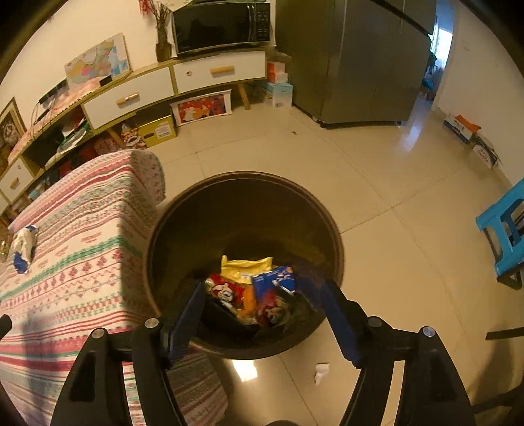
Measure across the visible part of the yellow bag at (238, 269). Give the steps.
True span ≈ 10.8 cm
Edge pixels: (220, 268), (269, 271)
Apparent span = √((269 − 220)² + (271 − 268)²) = 49 px
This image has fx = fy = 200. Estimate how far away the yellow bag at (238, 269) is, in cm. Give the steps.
Depth = focal length × true span ÷ apparent span = 200 × 10.8 ÷ 49 = 44.1 cm
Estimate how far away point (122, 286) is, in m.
0.18
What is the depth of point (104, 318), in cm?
15.7
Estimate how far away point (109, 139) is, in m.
0.79
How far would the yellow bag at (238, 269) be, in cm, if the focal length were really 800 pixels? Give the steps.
Depth = focal length × true span ÷ apparent span = 800 × 10.8 ÷ 49 = 176.3 cm
